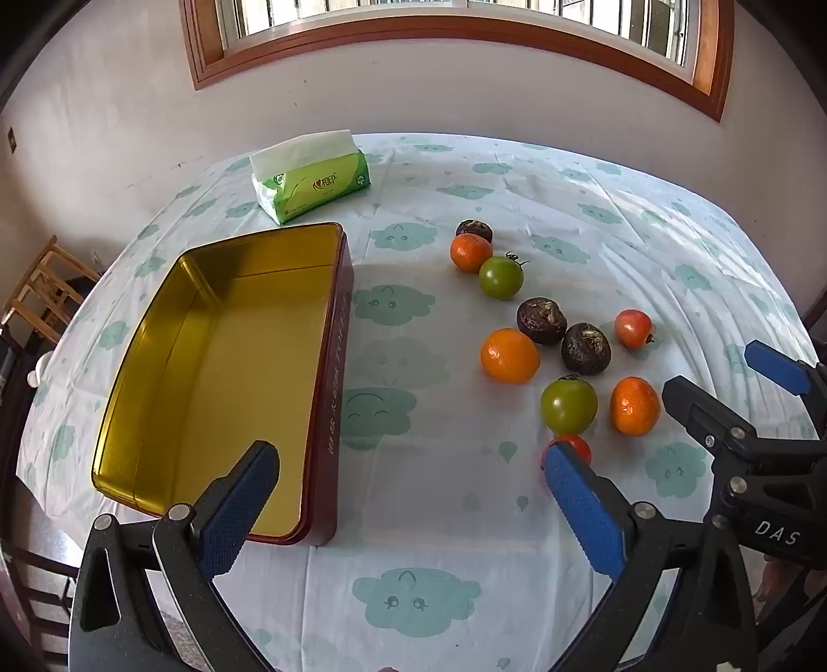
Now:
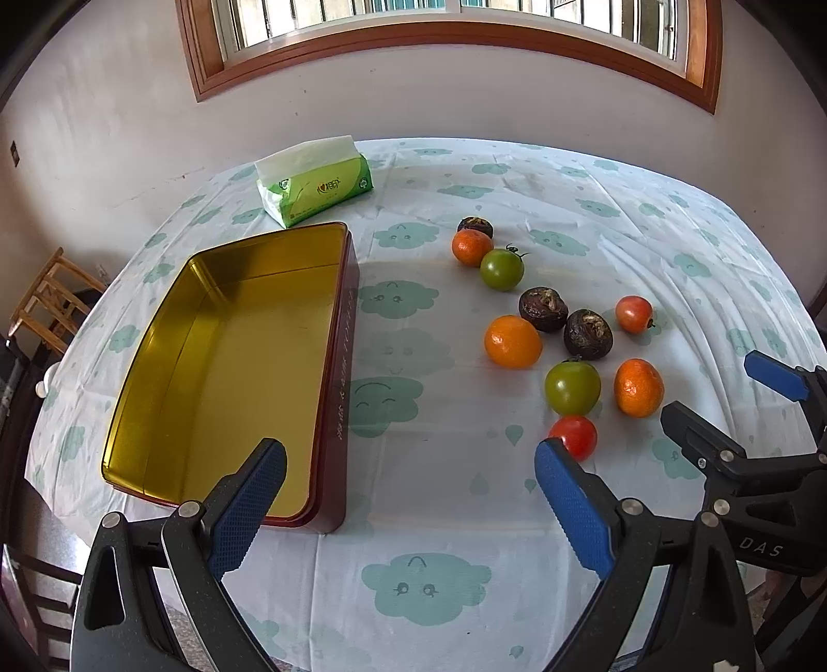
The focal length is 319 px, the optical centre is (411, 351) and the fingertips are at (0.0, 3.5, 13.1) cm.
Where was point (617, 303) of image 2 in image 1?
[616, 316]
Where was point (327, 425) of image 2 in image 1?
[319, 434]
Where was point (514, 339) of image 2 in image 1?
[511, 353]
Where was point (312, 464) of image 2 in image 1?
[305, 475]
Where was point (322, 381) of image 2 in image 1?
[314, 388]
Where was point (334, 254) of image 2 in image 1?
[328, 255]
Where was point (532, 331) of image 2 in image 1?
[530, 345]
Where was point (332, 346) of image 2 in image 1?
[324, 352]
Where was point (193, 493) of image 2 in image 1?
[183, 496]
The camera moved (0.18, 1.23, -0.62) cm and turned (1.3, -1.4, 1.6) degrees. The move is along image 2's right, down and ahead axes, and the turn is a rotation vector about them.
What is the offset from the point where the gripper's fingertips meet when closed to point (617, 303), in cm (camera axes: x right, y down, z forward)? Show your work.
Match in image 1: (616, 316)
Lens distortion: too large to triangulate
Estimated depth ≈ 22.6 cm
Right of the camera ≈ 17.4 cm
Down from the camera ≈ -4.0 cm
From the fingertips = (right, down, depth) - fingertips = (17.4, -4.0, 22.6) - (0.0, 3.5, 13.1) = (17.4, -7.5, 9.5) cm
Between the fingers? no
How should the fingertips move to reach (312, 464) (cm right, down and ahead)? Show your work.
Match in image 1: (305, 475)
Lens distortion: too large to triangulate
Estimated depth ≈ 13.4 cm
Right of the camera ≈ -4.5 cm
Down from the camera ≈ 5.1 cm
From the fingertips = (right, down, depth) - fingertips = (-4.5, 5.1, 13.4) - (0.0, 3.5, 13.1) = (-4.5, 1.6, 0.3) cm
Between the fingers? maybe
